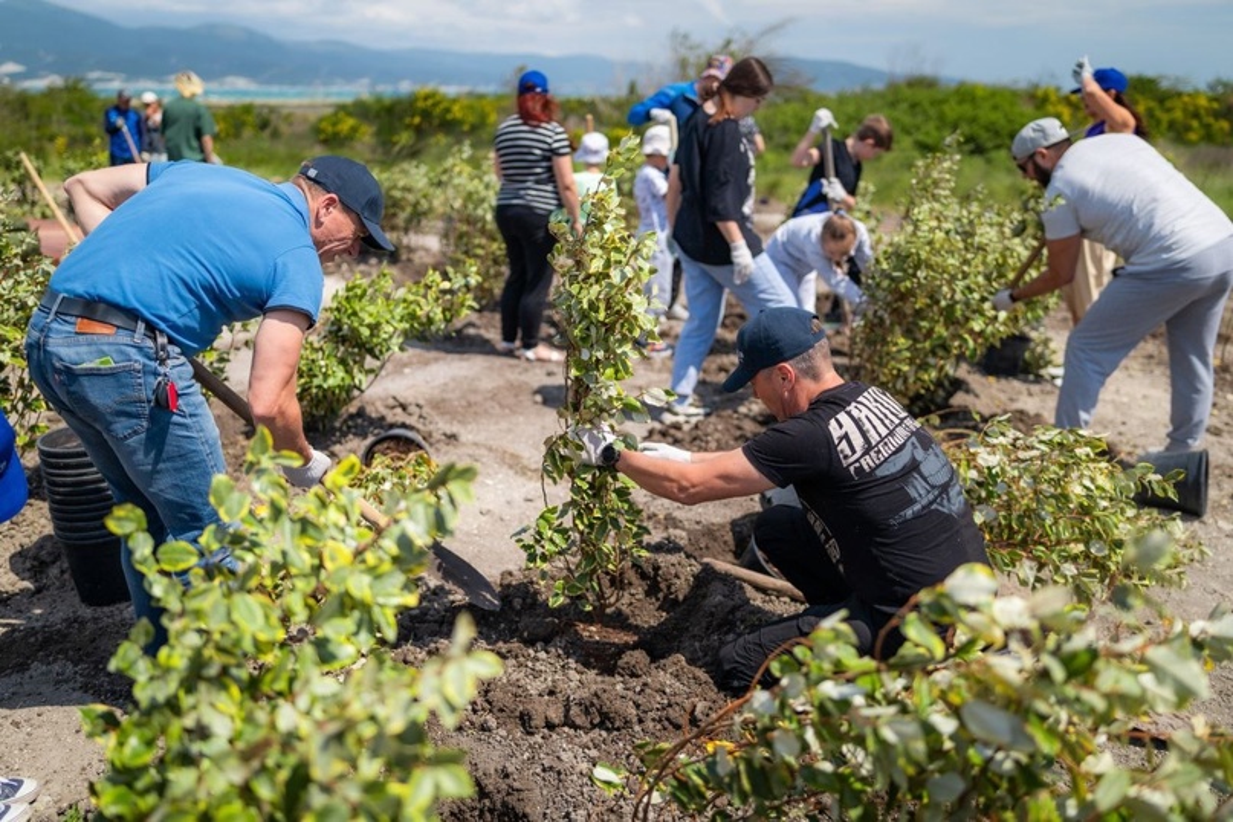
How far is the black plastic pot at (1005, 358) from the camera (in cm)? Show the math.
Edges: (980, 360), (1025, 359)
Physical size ≈ 29.5 cm
Apparent size = sqrt((1025 - 980)^2 + (360 - 359)^2) = 45 px
Focal length ≈ 940 px
Distance = focal length * physical size / apparent size = 940 * 29.5 / 45 = 616.2 cm
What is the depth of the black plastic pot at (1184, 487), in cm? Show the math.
Edges: (1135, 496), (1208, 496)
Physical size ≈ 32.8 cm
Apparent size = 1208 - 1135 = 73 px
Distance = focal length * physical size / apparent size = 940 * 32.8 / 73 = 422.4 cm
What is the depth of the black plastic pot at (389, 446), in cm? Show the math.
Edges: (360, 457), (427, 444)
Physical size ≈ 30.5 cm
Apparent size = sqrt((427 - 360)^2 + (457 - 444)^2) = 68 px
Distance = focal length * physical size / apparent size = 940 * 30.5 / 68 = 421.6 cm
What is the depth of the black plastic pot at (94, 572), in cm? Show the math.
Edges: (90, 541), (102, 606)
Physical size ≈ 22.7 cm
Apparent size = sqrt((102 - 90)^2 + (606 - 541)^2) = 66 px
Distance = focal length * physical size / apparent size = 940 * 22.7 / 66 = 323.3 cm
